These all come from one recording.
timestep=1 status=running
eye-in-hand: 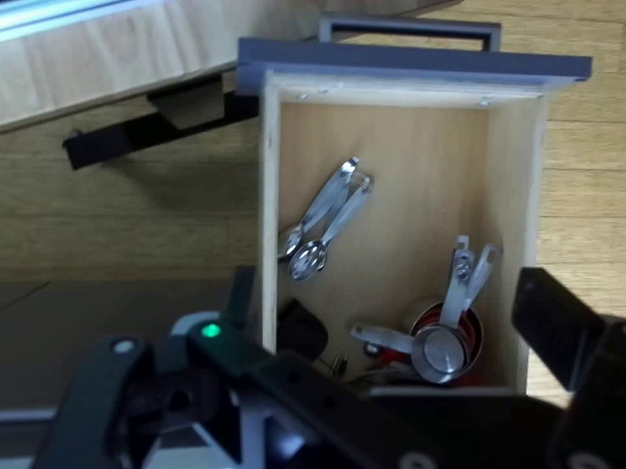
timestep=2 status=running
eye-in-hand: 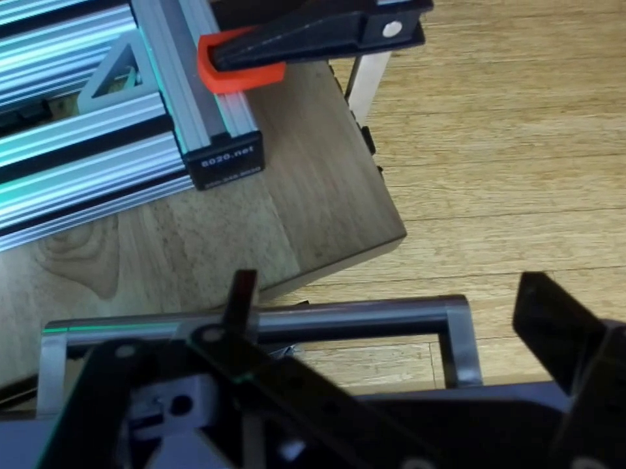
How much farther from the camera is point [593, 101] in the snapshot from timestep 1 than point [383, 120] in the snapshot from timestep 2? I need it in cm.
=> 22.0
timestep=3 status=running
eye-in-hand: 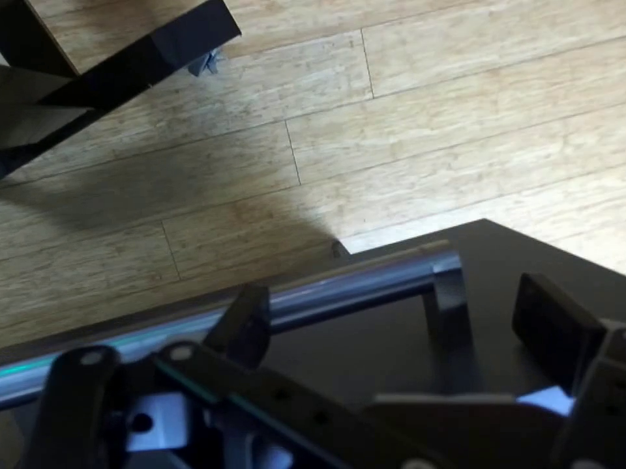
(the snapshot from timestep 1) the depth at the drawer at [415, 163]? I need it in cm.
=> 55.9
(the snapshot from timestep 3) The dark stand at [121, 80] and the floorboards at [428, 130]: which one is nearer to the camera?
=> dark stand
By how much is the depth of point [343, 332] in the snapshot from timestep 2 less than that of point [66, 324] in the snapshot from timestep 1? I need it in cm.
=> 61.4
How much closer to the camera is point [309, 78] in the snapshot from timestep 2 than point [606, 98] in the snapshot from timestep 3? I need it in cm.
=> 81.0
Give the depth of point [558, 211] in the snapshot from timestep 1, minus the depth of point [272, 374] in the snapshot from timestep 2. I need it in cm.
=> 131.8
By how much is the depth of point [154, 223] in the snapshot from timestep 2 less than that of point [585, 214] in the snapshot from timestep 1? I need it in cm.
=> 118.3
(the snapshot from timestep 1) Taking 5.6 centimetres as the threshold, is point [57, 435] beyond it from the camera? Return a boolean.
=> true
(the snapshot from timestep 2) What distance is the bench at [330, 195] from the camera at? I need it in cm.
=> 25.4
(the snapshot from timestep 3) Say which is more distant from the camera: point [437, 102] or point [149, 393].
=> point [437, 102]
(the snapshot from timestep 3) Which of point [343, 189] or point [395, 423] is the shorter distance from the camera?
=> point [395, 423]
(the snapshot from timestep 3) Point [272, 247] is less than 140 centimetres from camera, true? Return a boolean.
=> true
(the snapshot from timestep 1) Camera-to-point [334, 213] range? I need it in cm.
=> 54.3
